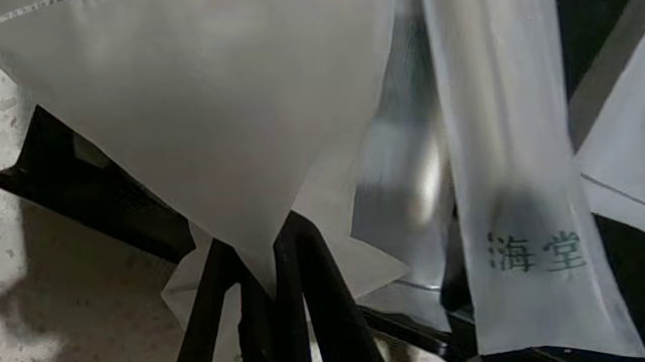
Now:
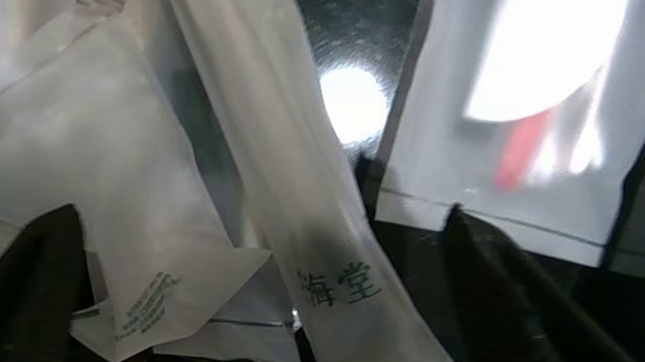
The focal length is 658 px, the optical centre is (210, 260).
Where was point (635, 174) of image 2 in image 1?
out of view
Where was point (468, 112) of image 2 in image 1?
out of view
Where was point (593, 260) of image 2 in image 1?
out of view
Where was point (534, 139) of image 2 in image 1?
out of view
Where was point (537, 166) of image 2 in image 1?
out of view
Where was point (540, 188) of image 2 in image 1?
out of view
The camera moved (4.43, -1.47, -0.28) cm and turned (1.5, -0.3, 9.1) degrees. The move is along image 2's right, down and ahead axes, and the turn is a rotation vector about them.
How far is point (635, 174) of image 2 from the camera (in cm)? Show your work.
Match in image 1: out of view, so can't triangulate
Estimated depth ≈ 17.2 cm
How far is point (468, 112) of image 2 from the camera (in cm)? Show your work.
Match in image 1: out of view, so can't triangulate
Estimated depth ≈ 16.9 cm
